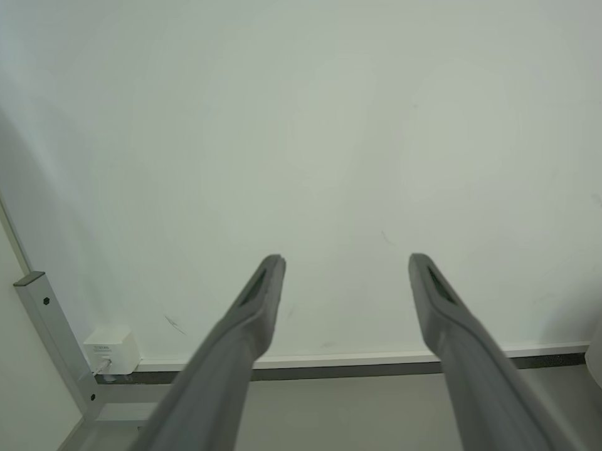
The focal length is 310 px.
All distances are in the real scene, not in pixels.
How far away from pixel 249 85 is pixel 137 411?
67.1 centimetres

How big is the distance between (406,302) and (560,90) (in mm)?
499

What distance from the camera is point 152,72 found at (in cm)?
55.1

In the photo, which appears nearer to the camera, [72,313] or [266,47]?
[266,47]

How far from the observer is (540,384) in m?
0.635

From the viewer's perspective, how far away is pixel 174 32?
52.5 centimetres

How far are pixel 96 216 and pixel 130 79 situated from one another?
277 millimetres

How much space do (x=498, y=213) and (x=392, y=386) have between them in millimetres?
469

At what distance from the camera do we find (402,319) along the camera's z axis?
0.677 metres

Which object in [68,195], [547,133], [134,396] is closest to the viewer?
[547,133]

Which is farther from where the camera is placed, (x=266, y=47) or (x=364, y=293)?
(x=364, y=293)

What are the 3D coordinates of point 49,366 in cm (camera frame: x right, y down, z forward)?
(-44.7, 25.2, 57.1)

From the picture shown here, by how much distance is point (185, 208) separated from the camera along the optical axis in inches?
24.85

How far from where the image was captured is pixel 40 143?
618 millimetres

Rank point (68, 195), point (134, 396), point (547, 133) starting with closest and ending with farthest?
point (547, 133), point (68, 195), point (134, 396)

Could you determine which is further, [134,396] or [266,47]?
[134,396]

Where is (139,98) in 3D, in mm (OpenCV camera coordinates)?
(-277, -220, 569)

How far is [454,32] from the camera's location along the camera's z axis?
18.64 inches

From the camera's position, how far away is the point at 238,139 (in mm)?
574

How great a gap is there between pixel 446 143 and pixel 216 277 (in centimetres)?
53.6

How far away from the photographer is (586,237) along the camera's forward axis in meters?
0.564

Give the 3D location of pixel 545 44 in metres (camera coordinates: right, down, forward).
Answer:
(0.405, -0.304, 0.460)

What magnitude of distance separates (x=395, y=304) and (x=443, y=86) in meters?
0.449
